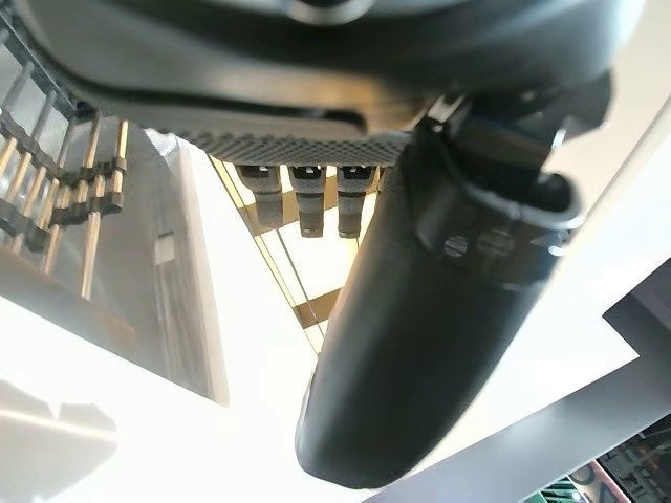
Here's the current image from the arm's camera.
range to point <382, 427> - 2.9 in
point <195, 286> camera range - 13.9 in
range delta point <24, 373> minus point <200, 147> - 1.5 in
point <90, 203> observed depth - 11.9 in
point <132, 439> depth from viewpoint - 6.1 in
point <582, 72> distance from viewpoint - 1.8 in
point <24, 373> / point <200, 147> distance - 4.4 in
